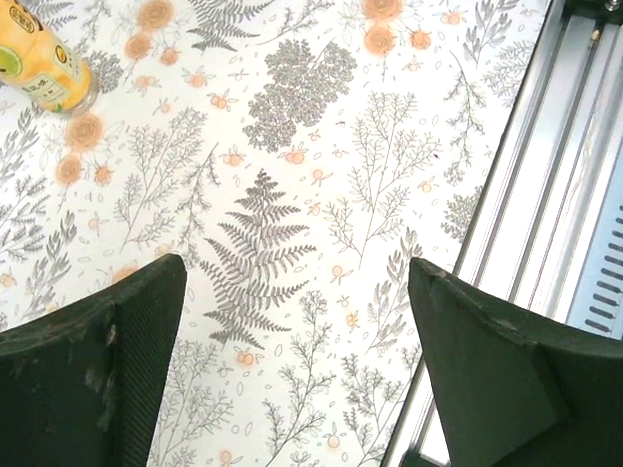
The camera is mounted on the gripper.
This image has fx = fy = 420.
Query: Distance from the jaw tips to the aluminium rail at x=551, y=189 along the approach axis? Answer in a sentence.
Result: In the gripper's forward direction, the gap from the tips to the aluminium rail at x=551, y=189 measures 16.3 centimetres.
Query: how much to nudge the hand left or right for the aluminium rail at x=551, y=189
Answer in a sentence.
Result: The left/right gap between the gripper fingers and the aluminium rail at x=551, y=189 measures 21.9 centimetres right.
